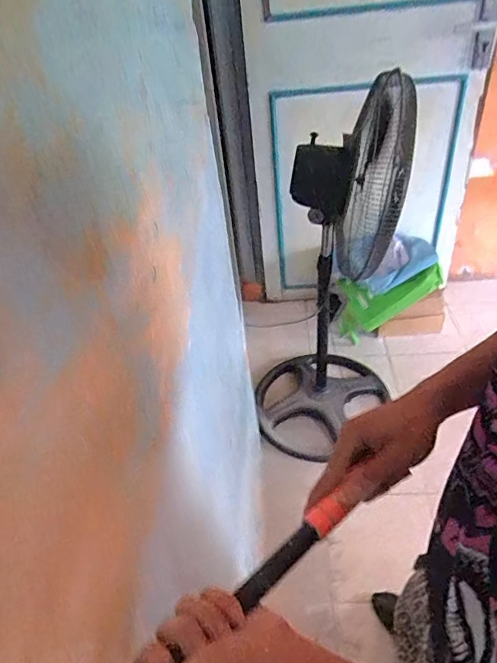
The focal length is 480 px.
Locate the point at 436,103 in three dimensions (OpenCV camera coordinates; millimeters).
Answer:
(634, -770, 1629)

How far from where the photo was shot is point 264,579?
365mm

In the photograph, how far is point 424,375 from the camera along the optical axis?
1.971 m

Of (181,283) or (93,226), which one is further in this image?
(181,283)

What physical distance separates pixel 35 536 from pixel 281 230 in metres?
1.889

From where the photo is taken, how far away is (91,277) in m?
0.334

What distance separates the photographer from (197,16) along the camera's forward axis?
0.770 meters

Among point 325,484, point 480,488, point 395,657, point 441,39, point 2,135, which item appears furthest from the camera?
point 441,39

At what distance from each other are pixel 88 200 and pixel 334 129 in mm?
1716

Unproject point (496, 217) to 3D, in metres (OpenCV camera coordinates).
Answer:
(1.033, -0.475, 2.012)

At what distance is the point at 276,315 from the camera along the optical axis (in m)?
2.325

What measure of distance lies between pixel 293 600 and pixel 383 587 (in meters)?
0.238

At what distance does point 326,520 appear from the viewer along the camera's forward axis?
39.5cm

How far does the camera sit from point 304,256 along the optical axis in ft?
7.182

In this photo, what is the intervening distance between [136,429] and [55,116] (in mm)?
255

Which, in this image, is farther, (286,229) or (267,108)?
(286,229)

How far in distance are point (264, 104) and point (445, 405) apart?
138.2cm

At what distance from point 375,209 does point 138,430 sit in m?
1.025

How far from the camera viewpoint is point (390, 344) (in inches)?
79.27

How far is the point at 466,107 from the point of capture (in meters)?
1.653

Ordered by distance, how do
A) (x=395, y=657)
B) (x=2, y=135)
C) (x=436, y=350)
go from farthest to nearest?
(x=436, y=350), (x=395, y=657), (x=2, y=135)

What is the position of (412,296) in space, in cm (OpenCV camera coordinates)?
(60.6, -13.1, 178.1)

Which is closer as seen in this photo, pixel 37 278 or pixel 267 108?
pixel 37 278
